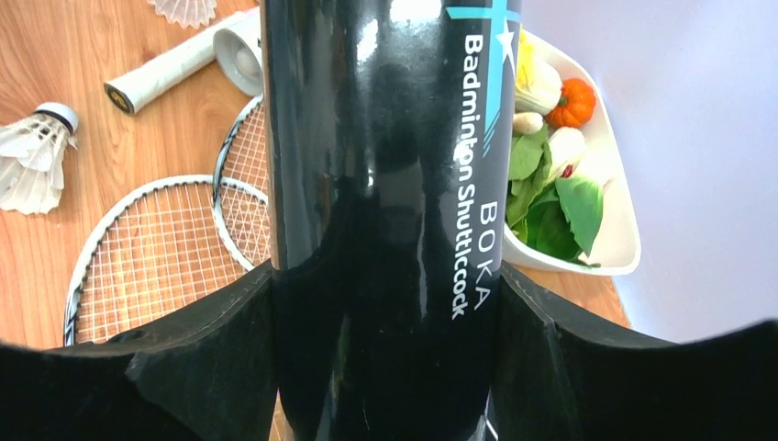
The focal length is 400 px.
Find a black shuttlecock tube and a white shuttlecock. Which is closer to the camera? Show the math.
Black shuttlecock tube: at (390, 73), depth ≈ 7.6 cm
White shuttlecock: at (36, 138), depth ≈ 27.0 cm
Comparison: 7.6 < 27.0
Closer to the camera: black shuttlecock tube
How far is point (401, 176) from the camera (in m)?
0.081
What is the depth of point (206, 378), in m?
0.081
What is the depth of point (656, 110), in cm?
56.6
